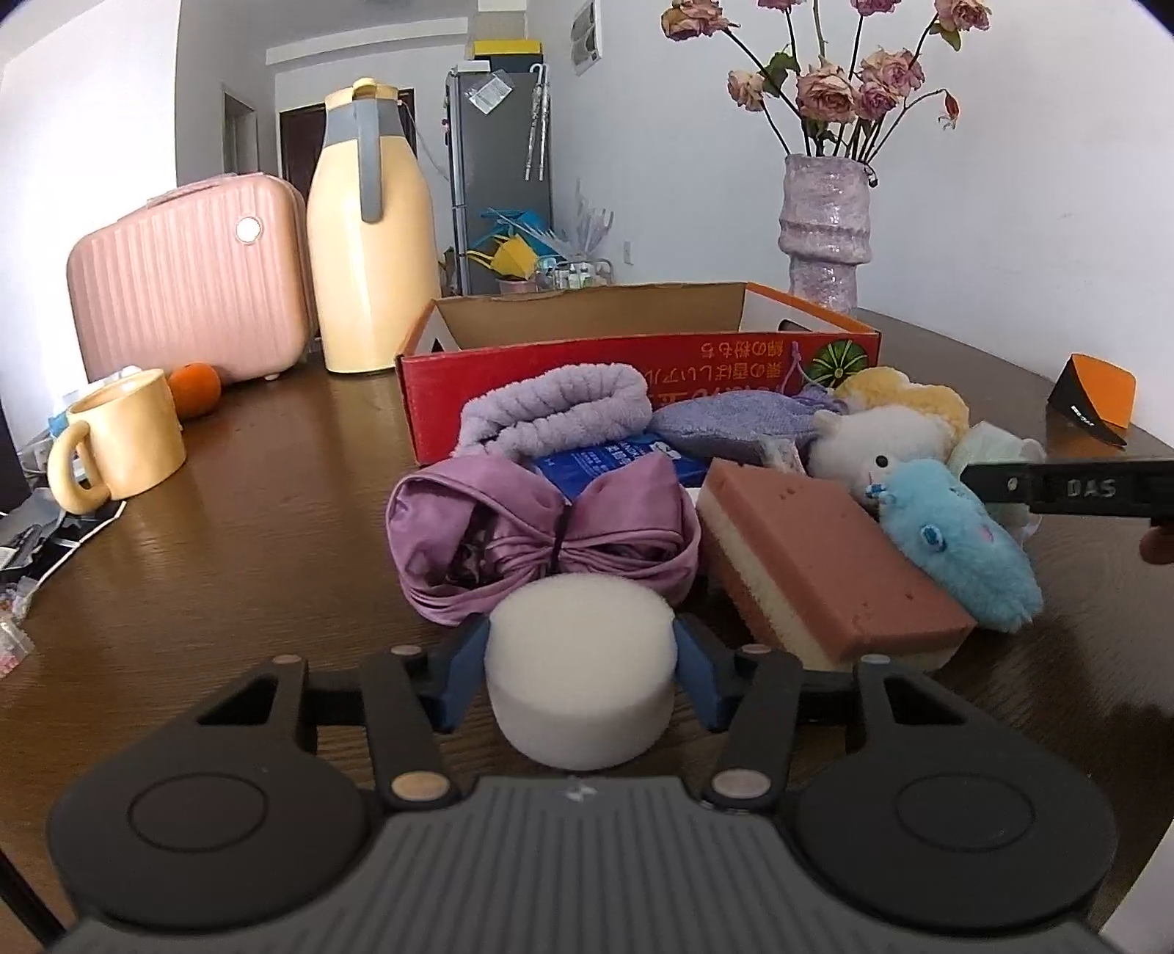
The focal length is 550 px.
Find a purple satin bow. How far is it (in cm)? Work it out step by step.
Pixel: (475, 528)
Edge pixels: (391, 547), (696, 518)
Size in pixels = sqrt((696 - 391)^2 + (547 - 518)^2) = 306 px
Real size ≈ 11.1 cm
Depth = focal length * real size / size in pixels = 550 * 11.1 / 306 = 20.0 cm
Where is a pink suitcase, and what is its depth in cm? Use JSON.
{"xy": [205, 273], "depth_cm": 45.3}
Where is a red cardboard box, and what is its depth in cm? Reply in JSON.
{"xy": [695, 339], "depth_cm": 32.2}
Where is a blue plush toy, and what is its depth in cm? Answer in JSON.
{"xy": [931, 514], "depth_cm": 17.2}
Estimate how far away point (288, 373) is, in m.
0.56
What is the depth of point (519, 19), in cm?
266.9
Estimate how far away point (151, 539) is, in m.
0.27
